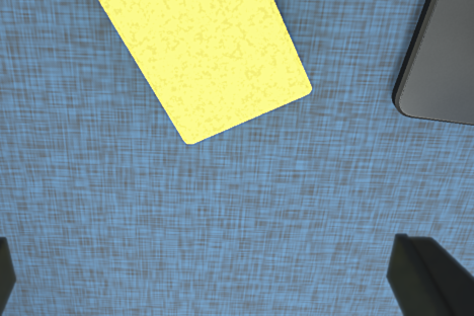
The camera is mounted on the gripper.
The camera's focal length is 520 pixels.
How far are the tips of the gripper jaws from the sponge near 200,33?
12.0 cm
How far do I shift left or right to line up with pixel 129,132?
Left 3.4 cm
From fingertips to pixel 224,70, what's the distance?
12.1 cm
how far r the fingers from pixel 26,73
17.5 cm
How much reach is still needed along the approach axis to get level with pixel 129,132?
15.4 cm
